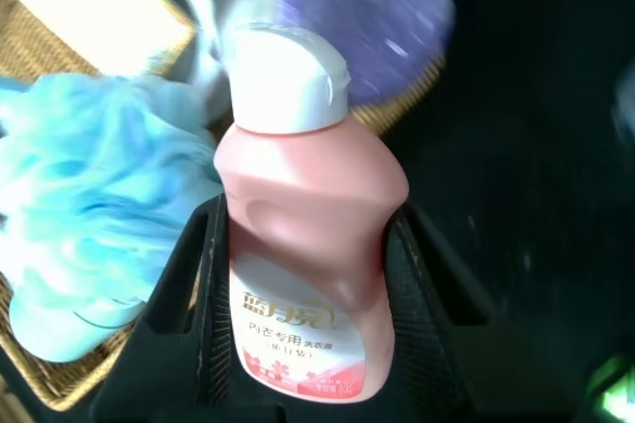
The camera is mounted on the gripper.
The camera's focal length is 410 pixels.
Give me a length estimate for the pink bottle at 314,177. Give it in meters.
approx. 0.101 m
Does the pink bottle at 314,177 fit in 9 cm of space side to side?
yes
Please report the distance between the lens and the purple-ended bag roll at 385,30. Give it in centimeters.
approx. 14.1 cm
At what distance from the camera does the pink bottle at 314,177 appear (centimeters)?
approx. 9.6 cm
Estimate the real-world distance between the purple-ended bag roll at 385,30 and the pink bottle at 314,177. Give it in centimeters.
approx. 7.8 cm
